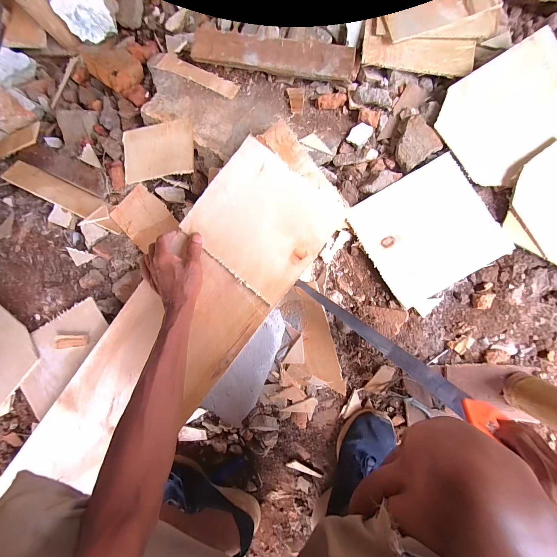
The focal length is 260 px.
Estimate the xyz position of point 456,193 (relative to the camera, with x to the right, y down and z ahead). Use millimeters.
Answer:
(331, -158, 488)

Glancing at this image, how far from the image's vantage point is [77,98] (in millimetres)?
631

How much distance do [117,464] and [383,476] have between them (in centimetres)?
28.3

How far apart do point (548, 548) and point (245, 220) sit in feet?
1.449

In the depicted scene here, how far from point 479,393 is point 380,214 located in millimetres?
397

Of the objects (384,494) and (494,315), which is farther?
(494,315)

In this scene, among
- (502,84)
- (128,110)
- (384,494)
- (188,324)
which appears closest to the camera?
(384,494)

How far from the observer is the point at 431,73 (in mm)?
501

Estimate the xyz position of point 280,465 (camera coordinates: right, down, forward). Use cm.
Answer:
(0.4, 40.5, 56.9)

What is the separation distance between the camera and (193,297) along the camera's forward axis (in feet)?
1.327

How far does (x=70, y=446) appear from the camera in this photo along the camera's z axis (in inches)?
18.90

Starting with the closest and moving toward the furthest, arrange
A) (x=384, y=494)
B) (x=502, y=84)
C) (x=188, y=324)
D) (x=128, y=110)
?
(x=384, y=494) → (x=188, y=324) → (x=502, y=84) → (x=128, y=110)

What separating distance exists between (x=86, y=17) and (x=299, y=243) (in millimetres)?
765

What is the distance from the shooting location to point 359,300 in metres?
0.508

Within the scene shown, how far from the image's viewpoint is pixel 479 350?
52.5 cm

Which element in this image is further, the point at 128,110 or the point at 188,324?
the point at 128,110

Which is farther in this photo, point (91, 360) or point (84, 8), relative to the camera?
point (84, 8)

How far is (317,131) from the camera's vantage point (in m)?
0.526

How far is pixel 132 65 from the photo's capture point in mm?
598

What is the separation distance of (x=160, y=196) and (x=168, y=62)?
12.23 inches

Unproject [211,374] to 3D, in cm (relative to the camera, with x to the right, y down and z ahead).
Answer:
(-11.2, 16.0, 43.7)

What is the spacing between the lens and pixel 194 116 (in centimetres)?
54.7

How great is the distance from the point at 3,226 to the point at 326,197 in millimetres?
709
